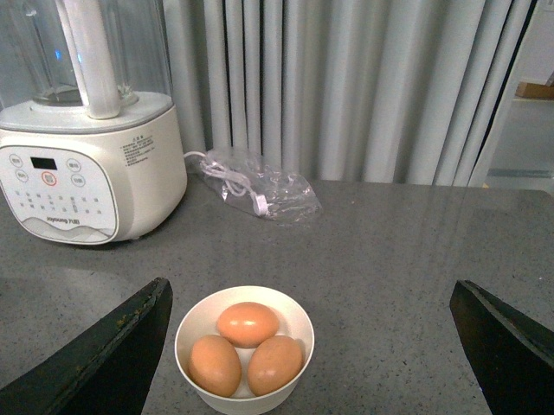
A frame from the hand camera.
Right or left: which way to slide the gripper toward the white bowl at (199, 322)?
Left

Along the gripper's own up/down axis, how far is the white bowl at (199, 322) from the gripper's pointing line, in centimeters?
Down by 17.8 centimeters

